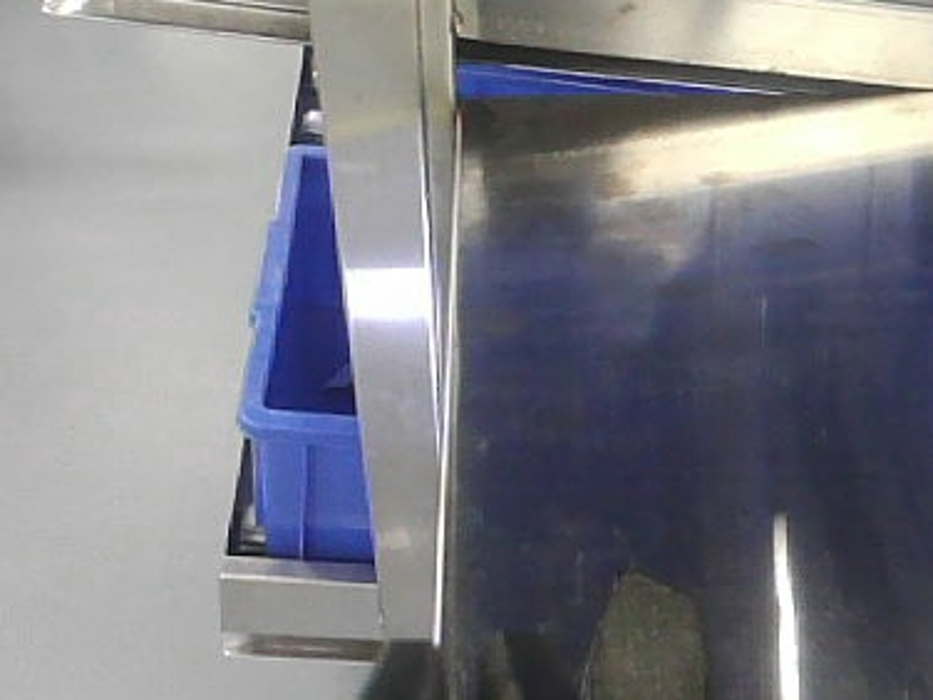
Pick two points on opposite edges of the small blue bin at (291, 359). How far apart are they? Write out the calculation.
Real size ≈ 26.5 cm
Opposite edges: (274, 222), (316, 560)
Apparent size = sqrt((316 - 274)^2 + (560 - 222)^2) = 341 px
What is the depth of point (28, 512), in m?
1.39
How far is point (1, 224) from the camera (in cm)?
178.6
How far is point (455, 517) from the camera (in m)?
0.39
